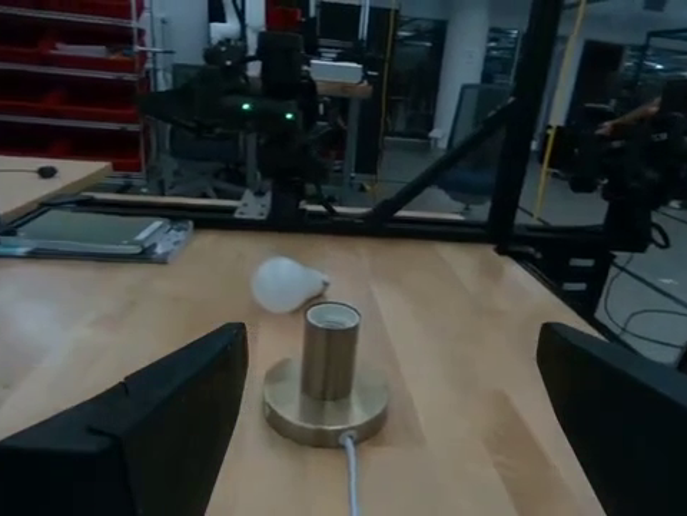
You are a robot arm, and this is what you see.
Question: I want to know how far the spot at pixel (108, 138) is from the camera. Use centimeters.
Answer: Roughly 312.8cm from the viewpoint.

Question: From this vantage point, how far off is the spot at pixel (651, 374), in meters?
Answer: The depth is 0.076m.

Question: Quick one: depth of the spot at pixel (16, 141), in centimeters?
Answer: About 308.6cm from the camera.

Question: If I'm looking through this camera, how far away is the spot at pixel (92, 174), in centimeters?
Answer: Roughly 97.0cm from the viewpoint.

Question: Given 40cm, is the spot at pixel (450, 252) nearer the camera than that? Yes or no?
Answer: No

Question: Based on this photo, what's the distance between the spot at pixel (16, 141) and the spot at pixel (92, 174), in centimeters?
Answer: Straight line: 274.6cm.

